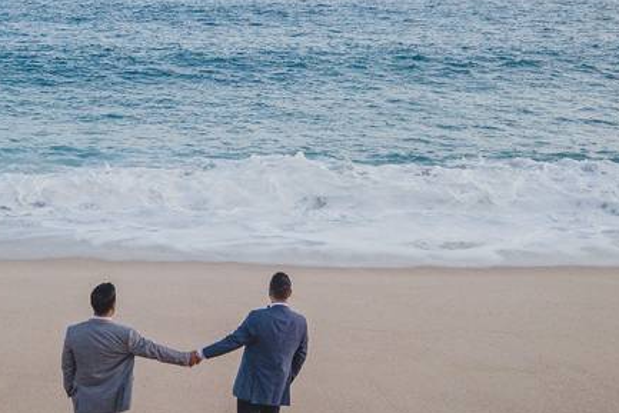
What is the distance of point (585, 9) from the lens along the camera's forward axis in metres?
52.8

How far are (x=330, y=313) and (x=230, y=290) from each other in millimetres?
1395

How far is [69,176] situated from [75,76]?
12072mm

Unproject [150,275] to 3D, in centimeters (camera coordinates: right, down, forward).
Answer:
(-211, 91, 1115)

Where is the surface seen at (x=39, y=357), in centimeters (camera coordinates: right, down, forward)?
(-274, 154, 843)

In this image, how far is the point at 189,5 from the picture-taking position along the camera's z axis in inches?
2014

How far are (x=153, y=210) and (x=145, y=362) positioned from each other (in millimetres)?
6201

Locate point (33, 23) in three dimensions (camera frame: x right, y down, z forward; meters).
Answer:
(-13.62, -9.03, 40.08)

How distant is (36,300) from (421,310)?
4.55m

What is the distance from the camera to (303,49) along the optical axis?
34249 mm

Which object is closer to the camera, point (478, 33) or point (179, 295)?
point (179, 295)

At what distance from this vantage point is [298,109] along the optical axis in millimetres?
23942

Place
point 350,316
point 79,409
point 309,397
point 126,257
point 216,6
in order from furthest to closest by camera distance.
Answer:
point 216,6 > point 126,257 > point 350,316 > point 309,397 > point 79,409

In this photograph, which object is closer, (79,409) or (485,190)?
(79,409)

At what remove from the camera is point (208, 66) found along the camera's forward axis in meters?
29.9

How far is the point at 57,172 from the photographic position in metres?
16.9

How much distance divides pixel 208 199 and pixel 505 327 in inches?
277

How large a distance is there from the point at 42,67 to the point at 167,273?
19575mm

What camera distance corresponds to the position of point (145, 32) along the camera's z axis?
125ft

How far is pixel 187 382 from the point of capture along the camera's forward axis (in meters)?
8.25

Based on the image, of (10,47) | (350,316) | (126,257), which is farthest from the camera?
(10,47)

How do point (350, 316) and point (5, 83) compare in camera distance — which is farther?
point (5, 83)

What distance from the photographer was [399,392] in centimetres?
834
